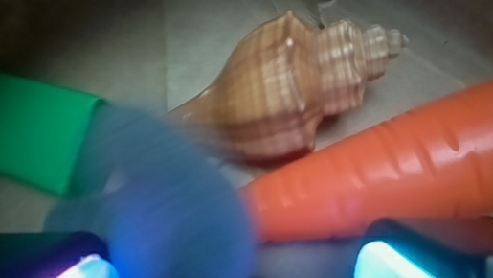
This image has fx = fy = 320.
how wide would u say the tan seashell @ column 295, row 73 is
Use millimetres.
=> I'd say 27 millimetres.
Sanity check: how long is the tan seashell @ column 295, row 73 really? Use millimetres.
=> It measures roughly 45 millimetres.
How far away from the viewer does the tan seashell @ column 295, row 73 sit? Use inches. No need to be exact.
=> Around 3 inches.
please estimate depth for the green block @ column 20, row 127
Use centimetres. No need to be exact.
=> The green block @ column 20, row 127 sits about 9 centimetres away.
